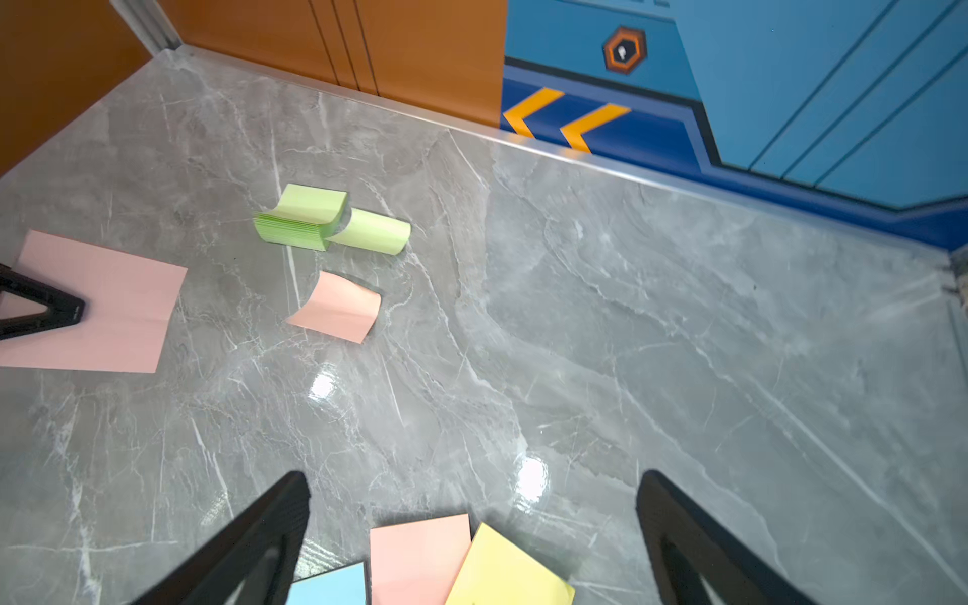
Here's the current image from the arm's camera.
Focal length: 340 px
which direction does the curled pink page at (341, 309) need to be dragged to reach the pink paper at (126, 286), right or left?
=> left
Getting the pink paper at (126, 286) to the green page at (374, 232) means moving it which way on screen, right or left?
=> right
With the camera as the reference point, is the pink paper at (126, 286) farther or closer than the curled pink page at (341, 309)?
=> closer
to bring the pink paper at (126, 286) to the green page at (374, 232), closer to camera or farther from camera?
=> farther
